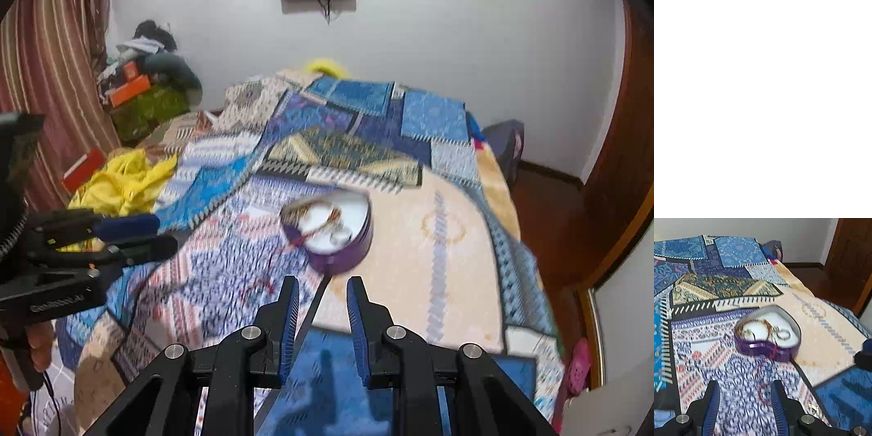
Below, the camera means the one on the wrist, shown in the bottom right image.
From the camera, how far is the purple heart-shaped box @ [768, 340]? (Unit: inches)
10 in

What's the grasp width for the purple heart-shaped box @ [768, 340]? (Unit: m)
0.10 m

